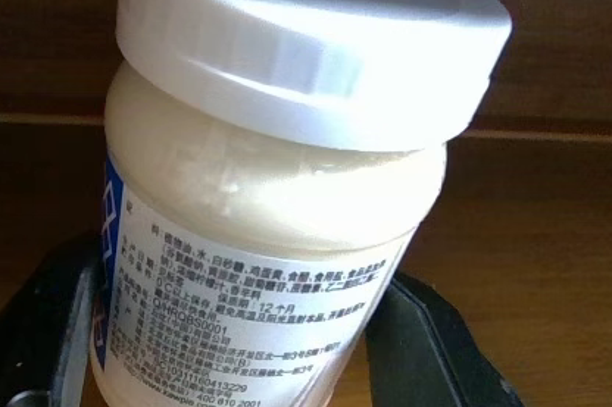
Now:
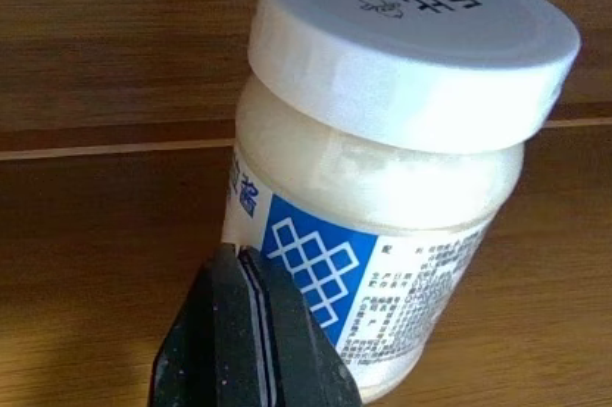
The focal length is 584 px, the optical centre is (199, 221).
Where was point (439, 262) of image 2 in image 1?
moved
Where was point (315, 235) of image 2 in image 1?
moved
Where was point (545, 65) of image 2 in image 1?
moved
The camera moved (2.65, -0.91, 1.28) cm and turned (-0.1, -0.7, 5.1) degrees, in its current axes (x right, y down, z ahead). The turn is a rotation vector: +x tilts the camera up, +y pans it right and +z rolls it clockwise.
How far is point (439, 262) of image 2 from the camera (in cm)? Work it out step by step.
Same point in image 1: it moved, so can't triangulate
Depth ~ 11.8 cm
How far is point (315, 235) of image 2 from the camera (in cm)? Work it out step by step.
Same point in image 1: it moved, so can't triangulate
Depth ~ 11.5 cm
